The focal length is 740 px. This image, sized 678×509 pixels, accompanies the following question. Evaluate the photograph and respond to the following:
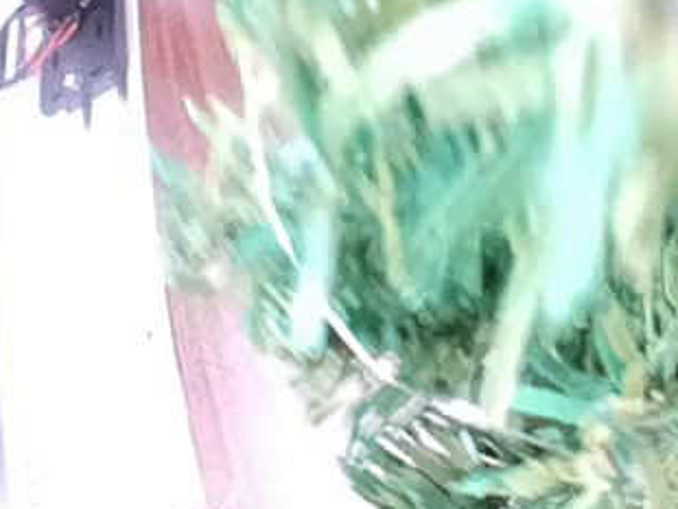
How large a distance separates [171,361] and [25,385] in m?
0.11

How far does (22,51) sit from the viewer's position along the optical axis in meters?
0.51

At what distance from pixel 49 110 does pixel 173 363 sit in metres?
0.21

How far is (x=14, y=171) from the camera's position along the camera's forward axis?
0.46 metres

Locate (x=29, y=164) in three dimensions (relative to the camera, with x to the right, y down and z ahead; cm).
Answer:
(-20.3, -5.3, 45.6)

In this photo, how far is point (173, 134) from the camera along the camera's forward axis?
40.6 cm

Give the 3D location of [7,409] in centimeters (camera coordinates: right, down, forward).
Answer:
(-19.1, 9.2, 39.5)

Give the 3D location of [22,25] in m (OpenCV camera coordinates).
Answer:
(-0.250, -0.169, 0.523)

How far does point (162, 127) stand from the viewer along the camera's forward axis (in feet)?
1.35

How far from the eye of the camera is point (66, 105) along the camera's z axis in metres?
0.45

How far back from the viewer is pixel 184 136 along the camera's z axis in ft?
1.32

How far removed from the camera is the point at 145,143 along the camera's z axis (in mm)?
414

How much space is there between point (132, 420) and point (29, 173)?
191 mm

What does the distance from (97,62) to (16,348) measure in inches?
7.27

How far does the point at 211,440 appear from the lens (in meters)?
0.33

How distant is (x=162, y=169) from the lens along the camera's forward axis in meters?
0.40
